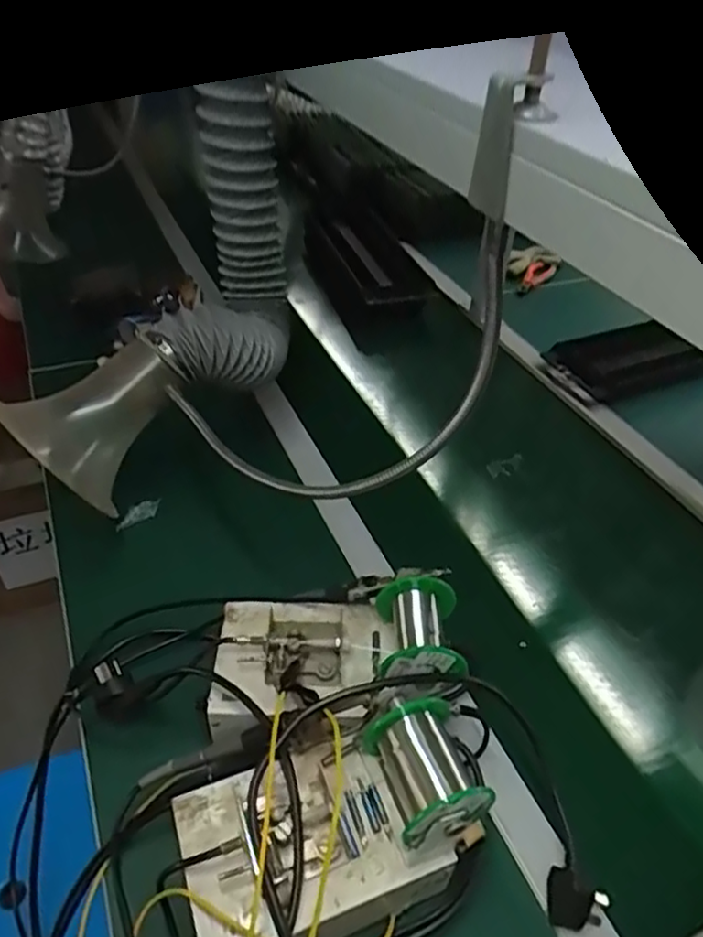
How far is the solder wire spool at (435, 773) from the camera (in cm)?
47.2
